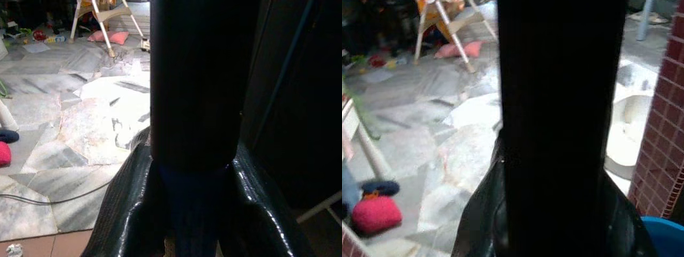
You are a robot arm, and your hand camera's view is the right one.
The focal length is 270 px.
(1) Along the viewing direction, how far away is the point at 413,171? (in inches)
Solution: Roughly 48.3 inches.
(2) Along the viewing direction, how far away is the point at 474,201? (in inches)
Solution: Roughly 3.1 inches.
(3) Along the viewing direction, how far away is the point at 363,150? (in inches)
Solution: Roughly 41.7 inches.
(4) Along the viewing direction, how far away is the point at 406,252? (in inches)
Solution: Roughly 36.1 inches.
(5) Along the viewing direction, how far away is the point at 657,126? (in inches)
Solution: Roughly 28.0 inches.
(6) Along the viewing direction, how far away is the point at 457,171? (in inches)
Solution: Roughly 47.1 inches.
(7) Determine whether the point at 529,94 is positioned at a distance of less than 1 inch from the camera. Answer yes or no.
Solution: No.
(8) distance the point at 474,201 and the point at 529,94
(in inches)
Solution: Roughly 1.6 inches.
